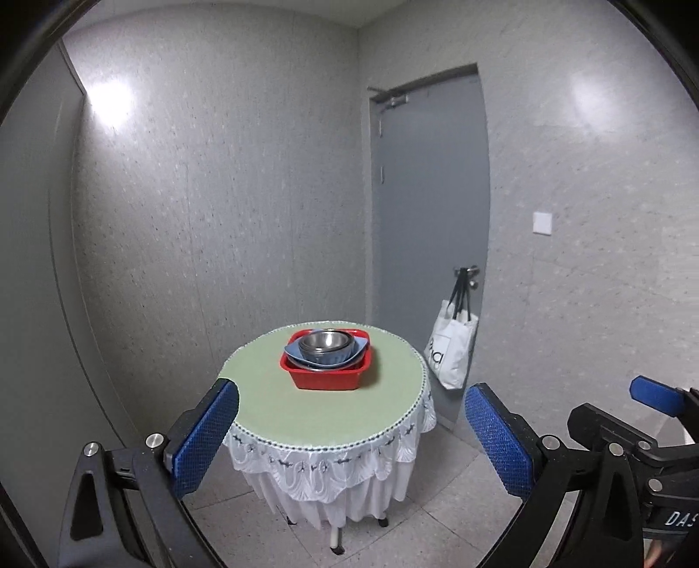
<question>Where in the image do you see a red tub, and how far from the camera (in m)?</question>
<answer>column 328, row 378, 0.6 m</answer>
<question>the depth at point column 529, row 406? No need to be exact.</question>
<answer>It's 1.0 m away.</answer>
<question>Distance of point column 340, row 140 from the lens? No need to be exact.</question>
<answer>Around 1.5 m.</answer>
